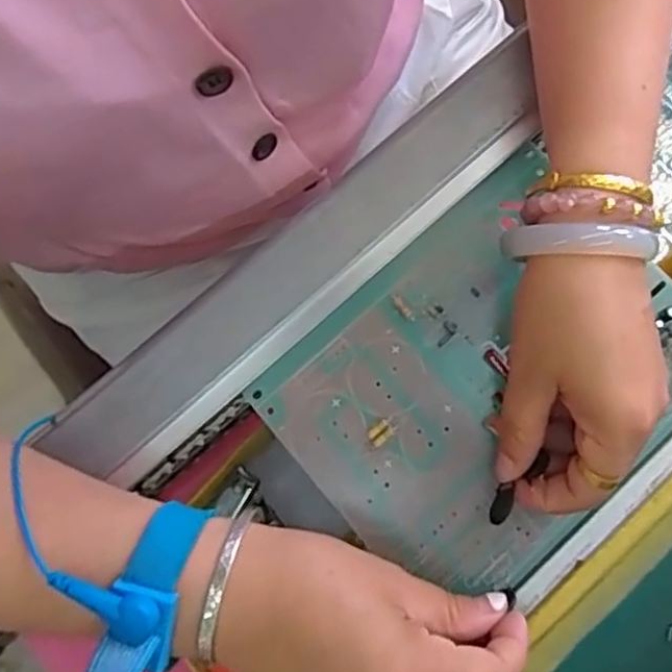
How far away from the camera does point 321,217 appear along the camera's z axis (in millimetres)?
350

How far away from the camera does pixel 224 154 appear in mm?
338

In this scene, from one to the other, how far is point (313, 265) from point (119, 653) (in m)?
0.17

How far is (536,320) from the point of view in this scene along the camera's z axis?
0.913 ft

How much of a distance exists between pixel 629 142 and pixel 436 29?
241 millimetres

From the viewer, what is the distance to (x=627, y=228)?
27.1 cm

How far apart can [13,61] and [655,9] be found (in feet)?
0.81

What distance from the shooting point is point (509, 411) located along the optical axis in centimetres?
29.9

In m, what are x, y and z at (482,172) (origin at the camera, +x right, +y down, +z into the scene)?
(0.074, -0.082, 0.347)

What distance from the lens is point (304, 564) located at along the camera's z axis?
0.29 metres

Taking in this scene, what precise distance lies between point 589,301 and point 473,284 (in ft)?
0.28

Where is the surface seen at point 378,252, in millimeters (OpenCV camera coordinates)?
(23, -42, 351)

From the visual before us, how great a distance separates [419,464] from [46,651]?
0.816 feet

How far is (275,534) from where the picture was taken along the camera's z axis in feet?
0.97

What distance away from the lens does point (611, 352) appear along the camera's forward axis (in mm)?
267

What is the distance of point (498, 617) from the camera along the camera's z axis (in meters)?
0.30

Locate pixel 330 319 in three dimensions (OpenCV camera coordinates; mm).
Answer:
(0, -10, 357)
